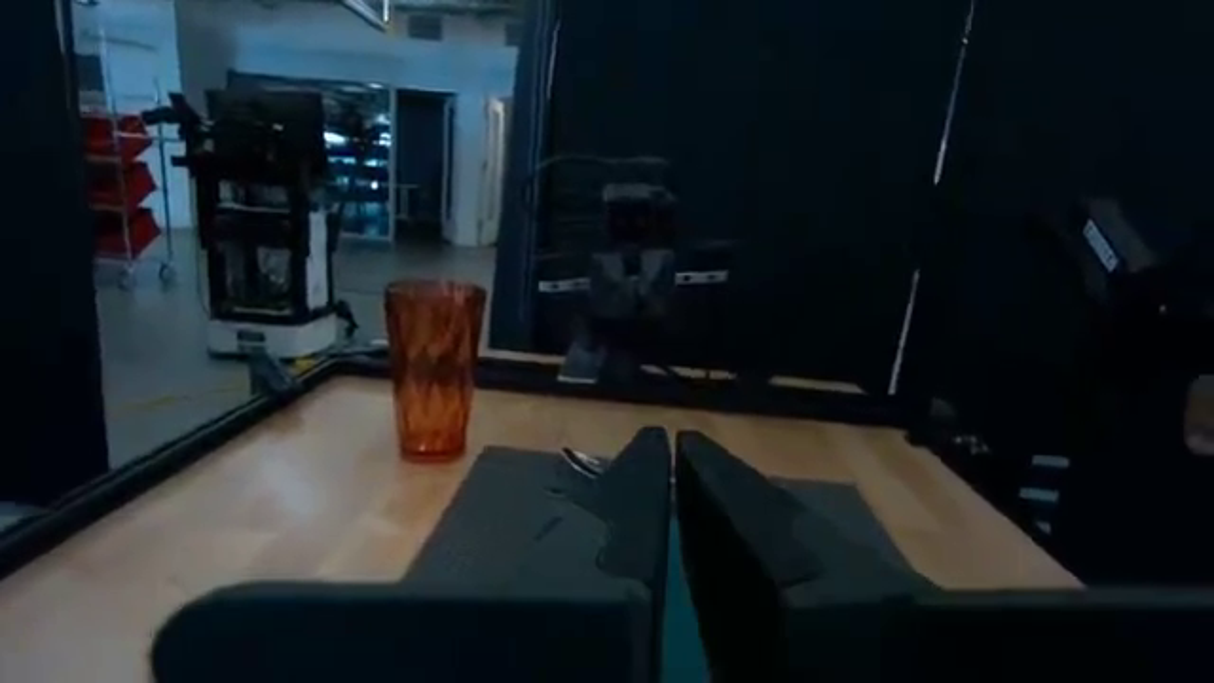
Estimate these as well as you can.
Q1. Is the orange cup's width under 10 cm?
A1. yep

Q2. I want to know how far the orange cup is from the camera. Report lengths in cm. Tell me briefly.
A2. Estimated at 53.4 cm.

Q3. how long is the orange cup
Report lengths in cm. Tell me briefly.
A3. Looks like 16.4 cm.

